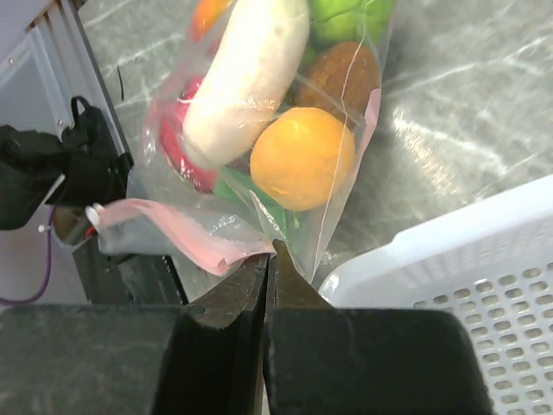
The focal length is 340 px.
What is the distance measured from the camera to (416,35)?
0.944ft

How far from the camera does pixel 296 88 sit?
21.2cm

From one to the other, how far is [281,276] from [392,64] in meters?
0.260

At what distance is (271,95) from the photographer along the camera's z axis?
202mm

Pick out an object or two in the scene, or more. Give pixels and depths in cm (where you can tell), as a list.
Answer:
- bag [164, 194]
- pink zipper strip [186, 232]
- orange fruit [302, 156]: 19.2 cm

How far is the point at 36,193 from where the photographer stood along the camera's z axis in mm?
310

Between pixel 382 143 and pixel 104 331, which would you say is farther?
pixel 382 143

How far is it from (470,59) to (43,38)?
22.01 inches

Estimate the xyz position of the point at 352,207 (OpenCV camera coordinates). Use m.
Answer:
(0.060, 0.002, 0.296)

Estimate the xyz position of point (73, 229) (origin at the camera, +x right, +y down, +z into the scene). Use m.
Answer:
(-0.264, 0.030, 0.423)

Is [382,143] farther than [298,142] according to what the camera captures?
Yes

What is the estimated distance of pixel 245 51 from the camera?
196 millimetres

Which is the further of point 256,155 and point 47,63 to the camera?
point 47,63

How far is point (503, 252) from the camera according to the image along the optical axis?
24.9 cm

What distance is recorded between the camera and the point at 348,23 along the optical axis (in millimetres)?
217

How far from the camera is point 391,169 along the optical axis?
0.286 meters

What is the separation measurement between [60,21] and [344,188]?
511 mm

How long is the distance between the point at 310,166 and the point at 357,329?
0.164 metres
